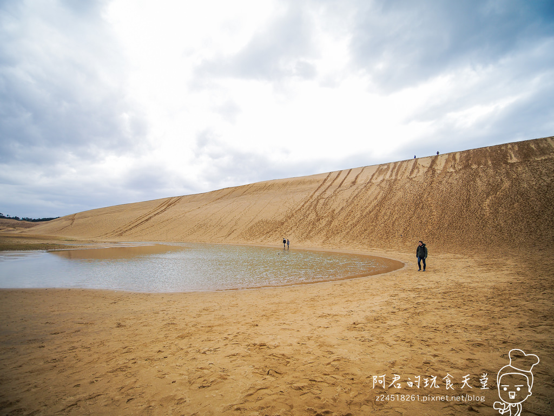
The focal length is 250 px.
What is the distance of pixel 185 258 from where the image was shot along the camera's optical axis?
1872 cm

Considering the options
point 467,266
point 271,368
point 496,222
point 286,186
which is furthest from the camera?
point 286,186

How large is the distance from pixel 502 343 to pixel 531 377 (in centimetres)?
102

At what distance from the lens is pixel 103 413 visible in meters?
2.85

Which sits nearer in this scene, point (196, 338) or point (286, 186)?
point (196, 338)

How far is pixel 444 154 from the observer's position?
135 feet

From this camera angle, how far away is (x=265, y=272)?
1273 cm

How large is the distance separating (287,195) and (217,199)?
18670 millimetres

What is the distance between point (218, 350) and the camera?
4.27 m

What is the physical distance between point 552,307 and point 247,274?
10.3m

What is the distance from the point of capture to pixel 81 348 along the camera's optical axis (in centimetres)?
455

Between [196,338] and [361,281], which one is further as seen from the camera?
[361,281]

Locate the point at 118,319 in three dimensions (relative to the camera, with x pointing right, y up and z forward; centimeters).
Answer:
(-391, -276, 609)

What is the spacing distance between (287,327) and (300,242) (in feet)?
87.0

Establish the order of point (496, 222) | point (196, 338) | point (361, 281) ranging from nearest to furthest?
point (196, 338)
point (361, 281)
point (496, 222)

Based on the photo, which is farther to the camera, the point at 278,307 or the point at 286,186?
the point at 286,186

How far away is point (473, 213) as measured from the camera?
26297 mm

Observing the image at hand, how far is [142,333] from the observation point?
5.20 m

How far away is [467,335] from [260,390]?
3878 millimetres

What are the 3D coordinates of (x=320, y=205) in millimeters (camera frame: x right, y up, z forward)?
(7119, 398, 40344)

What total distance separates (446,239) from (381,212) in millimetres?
10126

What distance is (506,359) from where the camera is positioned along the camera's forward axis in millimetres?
3648

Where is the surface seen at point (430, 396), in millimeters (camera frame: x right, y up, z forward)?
(1863, -2284, 2998)
